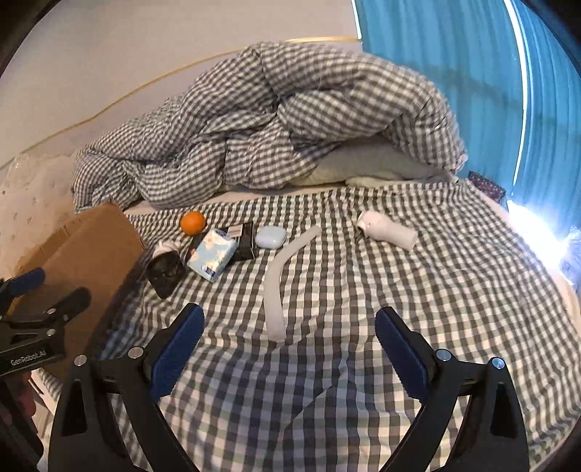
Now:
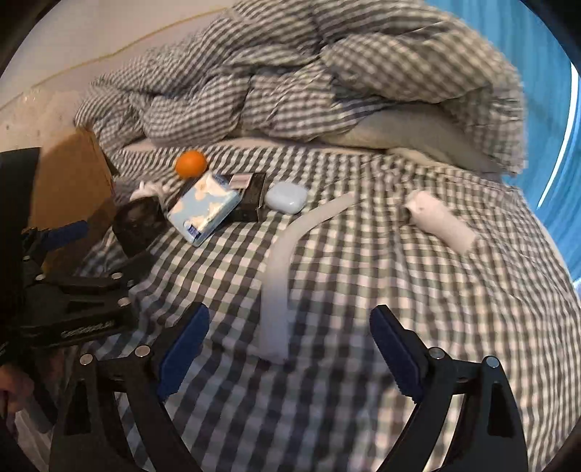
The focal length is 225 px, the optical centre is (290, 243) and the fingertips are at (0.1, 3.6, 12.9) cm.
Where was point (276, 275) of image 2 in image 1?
[271, 289]
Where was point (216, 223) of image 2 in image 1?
[224, 264]
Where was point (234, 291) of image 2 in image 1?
[245, 305]
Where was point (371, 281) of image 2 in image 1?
[336, 281]
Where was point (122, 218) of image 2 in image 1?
[152, 270]
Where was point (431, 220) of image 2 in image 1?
[377, 231]
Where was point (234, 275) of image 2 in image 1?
[243, 295]
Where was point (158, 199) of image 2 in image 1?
[177, 253]
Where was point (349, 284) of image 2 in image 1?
[321, 286]
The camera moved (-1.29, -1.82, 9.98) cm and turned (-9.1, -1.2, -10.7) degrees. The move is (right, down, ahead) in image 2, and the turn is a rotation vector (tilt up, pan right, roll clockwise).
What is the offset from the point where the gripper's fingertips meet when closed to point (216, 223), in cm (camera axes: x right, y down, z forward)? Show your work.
In image 1: (224, 264)
Lens distortion: small
Corrected for the turn = (224, 264) rotated by (9.1, 1.2, 10.7) degrees = (230, 216)
Parallax in x = 230 - 216 = 14 px
Pixels from centre = 230 - 290 = -60 px
Depth = (focal length * move right - pixels from centre * move ahead) / parallax = (225 * (-1.29) - (-60) * 9.98) / 14 = (-290.25 - (-598.8)) / 14 = 308.55 / 14 = 22.0 cm
Right of the camera ≈ -7.6 cm
Down from the camera ≈ -2.1 cm
From the fingertips = (right, down, depth) - fingertips = (-7.6, -2.1, 22.0) - (0.1, 3.6, 12.9) = (-7.7, -5.7, 9.1) cm
If I closed now, would that point be between the fingertips? no
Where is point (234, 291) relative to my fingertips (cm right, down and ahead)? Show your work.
In image 1: (245, 305)
Lens distortion: small
Corrected for the turn = (245, 305) rotated by (9.1, 1.2, 10.7) degrees = (244, 259)
Parallax in y = 259 - 291 = -32 px
Pixels from centre = 259 - 243 = 16 px
Depth = (focal length * move down - pixels from centre * move ahead) / parallax = (225 * (-1.82) - 16 * 9.98) / (-32) = (-409.5 - 159.68) / (-32) = -569.18 / (-32) = 17.8 cm
Right of the camera ≈ -4.6 cm
Down from the camera ≈ 3.9 cm
From the fingertips = (right, down, depth) - fingertips = (-4.6, 3.9, 17.8) - (0.1, 3.6, 12.9) = (-4.7, 0.3, 4.9) cm
If I closed now, would that point be between the fingertips? no
